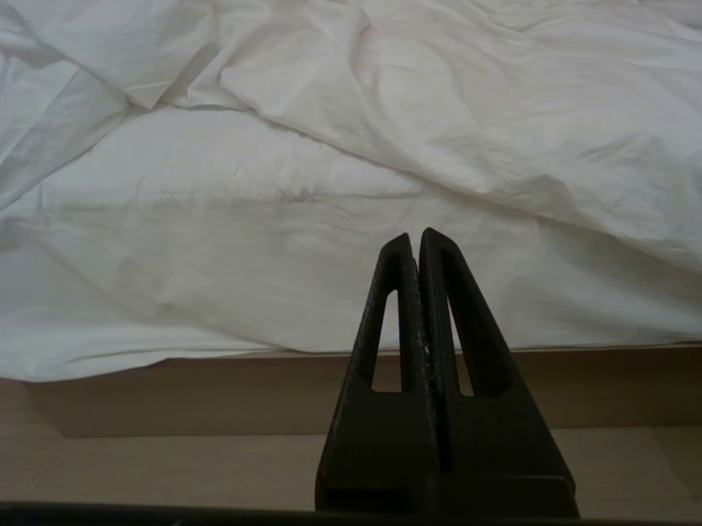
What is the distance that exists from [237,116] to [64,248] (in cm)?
24.5

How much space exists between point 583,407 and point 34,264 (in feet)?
2.68

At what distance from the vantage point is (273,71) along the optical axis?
54.5 cm

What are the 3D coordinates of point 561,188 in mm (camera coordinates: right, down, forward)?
(201, -71, 445)

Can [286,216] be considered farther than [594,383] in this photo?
No

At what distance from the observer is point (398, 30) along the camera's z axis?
1.902 ft

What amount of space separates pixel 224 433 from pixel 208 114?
56.0 cm

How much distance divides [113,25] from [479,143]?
39.4cm

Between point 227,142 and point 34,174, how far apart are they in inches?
7.95

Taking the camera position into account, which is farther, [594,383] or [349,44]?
[594,383]

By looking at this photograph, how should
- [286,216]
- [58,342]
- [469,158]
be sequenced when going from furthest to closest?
[58,342] → [286,216] → [469,158]

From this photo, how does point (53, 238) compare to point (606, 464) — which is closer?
point (53, 238)

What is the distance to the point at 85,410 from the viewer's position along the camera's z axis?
0.83 meters

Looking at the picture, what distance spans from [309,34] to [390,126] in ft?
0.64

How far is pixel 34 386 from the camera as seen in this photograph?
0.79m

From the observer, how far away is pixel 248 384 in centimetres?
75.0

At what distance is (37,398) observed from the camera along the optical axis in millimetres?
808

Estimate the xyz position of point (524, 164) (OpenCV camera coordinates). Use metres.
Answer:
(0.166, -0.094, 0.450)

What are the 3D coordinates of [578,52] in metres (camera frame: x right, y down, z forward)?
(0.263, -0.243, 0.540)

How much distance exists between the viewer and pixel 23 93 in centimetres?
50.1

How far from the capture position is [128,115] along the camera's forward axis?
1.844ft

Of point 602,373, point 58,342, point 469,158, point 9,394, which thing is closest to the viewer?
point 469,158

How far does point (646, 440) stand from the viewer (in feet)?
2.61
